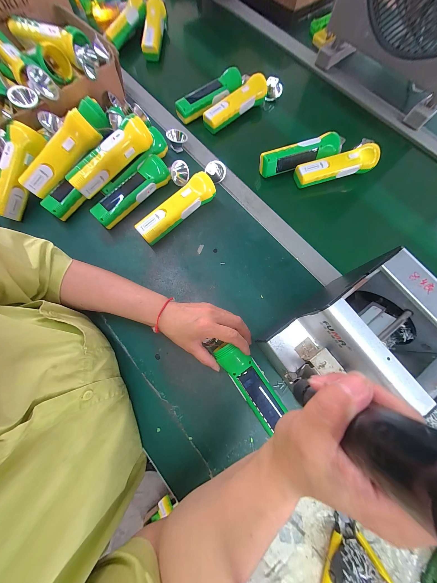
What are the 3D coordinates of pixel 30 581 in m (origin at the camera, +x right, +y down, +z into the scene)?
(-0.125, 0.192, 0.127)

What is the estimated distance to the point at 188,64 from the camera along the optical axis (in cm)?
59.5

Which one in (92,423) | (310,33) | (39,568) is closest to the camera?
(39,568)

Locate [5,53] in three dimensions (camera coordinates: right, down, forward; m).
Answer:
(-0.391, -0.437, 0.348)

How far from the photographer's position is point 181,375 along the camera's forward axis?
308 mm

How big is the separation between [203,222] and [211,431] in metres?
0.363

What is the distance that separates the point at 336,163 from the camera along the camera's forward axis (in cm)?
38.1

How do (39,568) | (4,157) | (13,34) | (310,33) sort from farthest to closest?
(310,33)
(13,34)
(4,157)
(39,568)

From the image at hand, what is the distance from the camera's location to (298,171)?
0.379 m

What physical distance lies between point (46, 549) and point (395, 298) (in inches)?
14.84

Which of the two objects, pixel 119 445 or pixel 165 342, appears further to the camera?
pixel 165 342

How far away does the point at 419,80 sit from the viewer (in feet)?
1.503

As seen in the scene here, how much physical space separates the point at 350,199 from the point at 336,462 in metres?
0.821

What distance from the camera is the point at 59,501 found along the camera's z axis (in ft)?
0.519

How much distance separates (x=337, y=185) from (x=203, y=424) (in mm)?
548

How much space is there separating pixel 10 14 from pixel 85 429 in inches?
30.27

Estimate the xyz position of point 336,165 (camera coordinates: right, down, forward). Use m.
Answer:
(0.240, -0.255, 0.381)

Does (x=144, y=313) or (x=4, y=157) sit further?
(x=4, y=157)

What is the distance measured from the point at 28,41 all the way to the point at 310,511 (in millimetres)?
959

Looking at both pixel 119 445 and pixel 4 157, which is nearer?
pixel 119 445

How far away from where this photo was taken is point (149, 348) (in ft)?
1.043

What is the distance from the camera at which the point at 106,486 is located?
19.0cm

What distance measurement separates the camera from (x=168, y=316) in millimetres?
266
